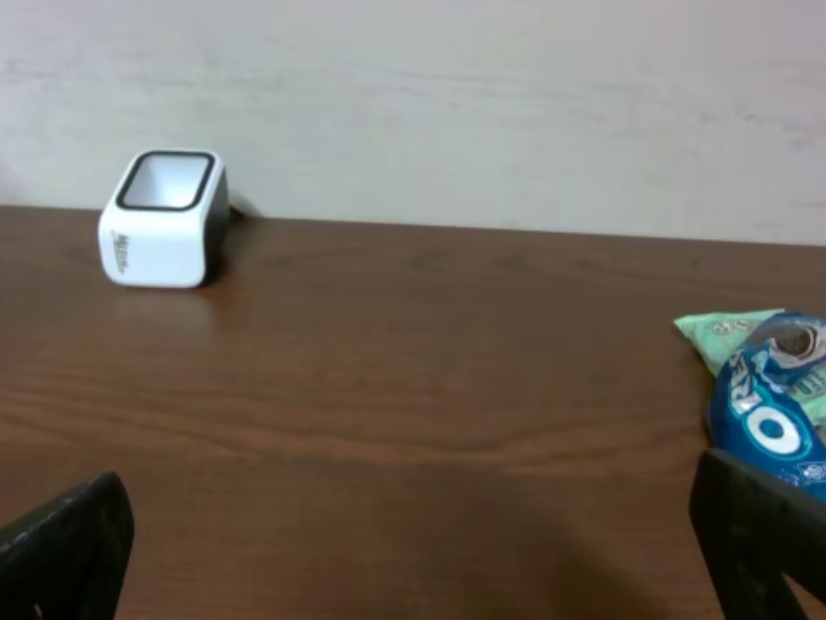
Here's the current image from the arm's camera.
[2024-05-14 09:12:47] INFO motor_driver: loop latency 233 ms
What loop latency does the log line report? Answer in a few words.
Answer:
233 ms
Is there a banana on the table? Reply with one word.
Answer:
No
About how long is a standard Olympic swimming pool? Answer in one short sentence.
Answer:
A standard Olympic swimming pool is 50 metres long.
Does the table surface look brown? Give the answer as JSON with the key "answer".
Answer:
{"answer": "yes"}
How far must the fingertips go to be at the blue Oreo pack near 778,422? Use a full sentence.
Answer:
The blue Oreo pack near 778,422 sits 29.9 cm from the gripper's fingertips.
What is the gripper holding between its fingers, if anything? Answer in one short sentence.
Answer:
The gripper isn't holding anything between its fingers.
